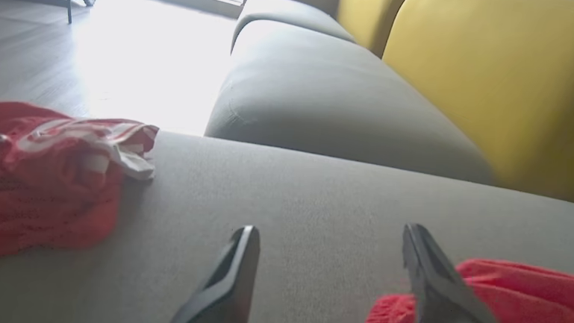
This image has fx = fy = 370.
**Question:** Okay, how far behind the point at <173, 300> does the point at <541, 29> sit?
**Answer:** Estimated 45.2 cm.

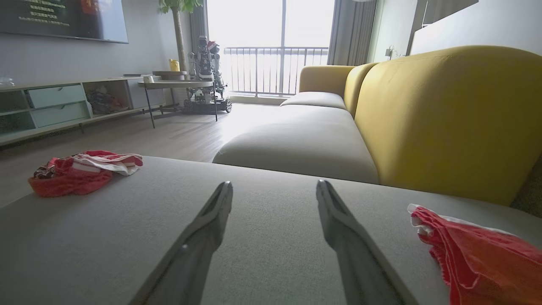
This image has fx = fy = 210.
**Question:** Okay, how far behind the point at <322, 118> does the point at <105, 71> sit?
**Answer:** Estimated 115.8 cm.

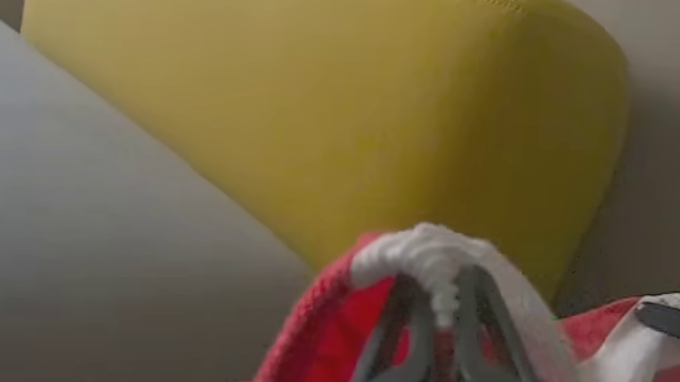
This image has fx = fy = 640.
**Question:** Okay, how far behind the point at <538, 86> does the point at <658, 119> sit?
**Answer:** Estimated 13.8 cm.

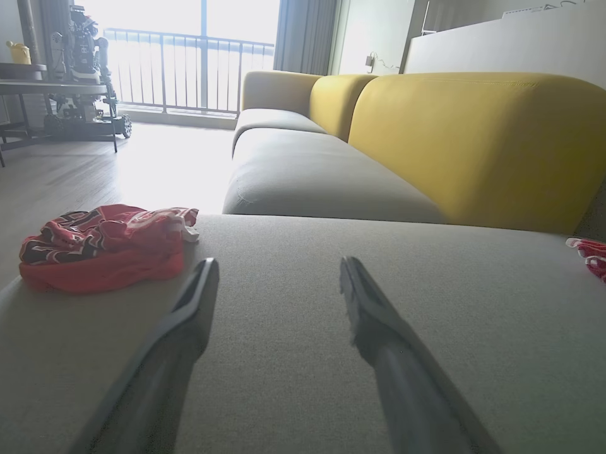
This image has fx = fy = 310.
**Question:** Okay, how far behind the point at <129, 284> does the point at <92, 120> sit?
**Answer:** Estimated 201.0 cm.

